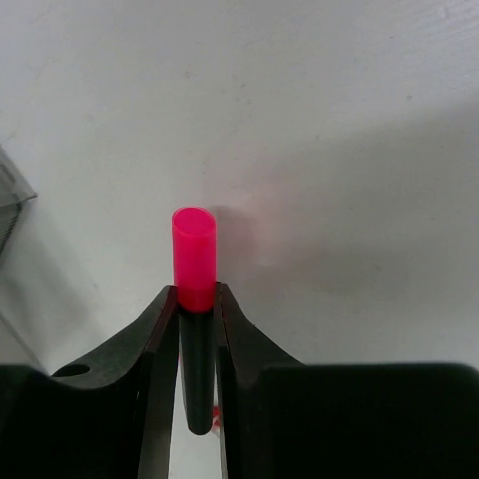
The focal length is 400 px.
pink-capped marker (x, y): <195, 249>
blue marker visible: false
